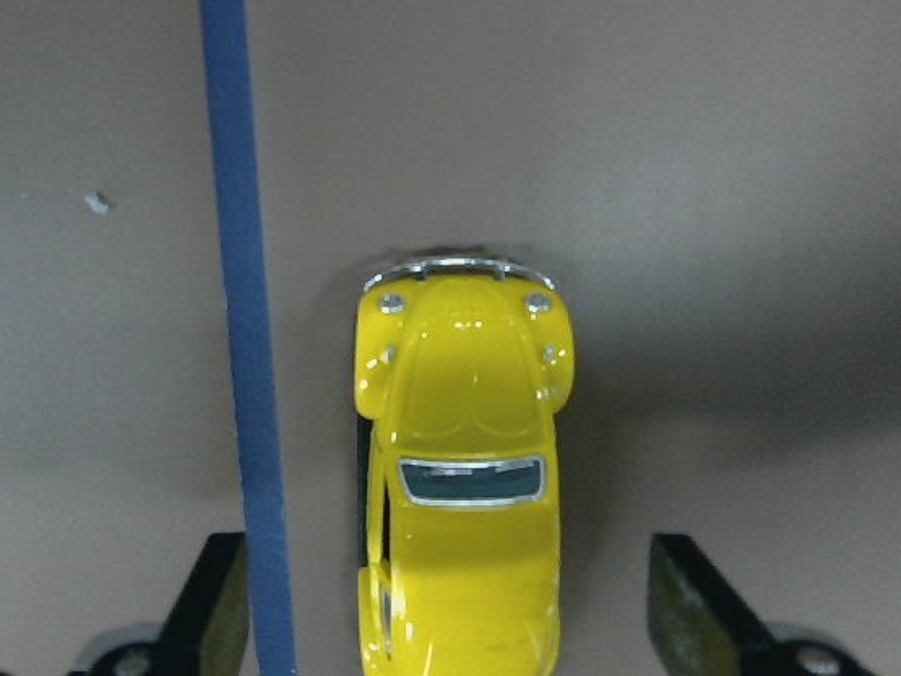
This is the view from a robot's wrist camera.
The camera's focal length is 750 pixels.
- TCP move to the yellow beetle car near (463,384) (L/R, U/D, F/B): 0 centimetres to the right, 4 centimetres up, 0 centimetres back
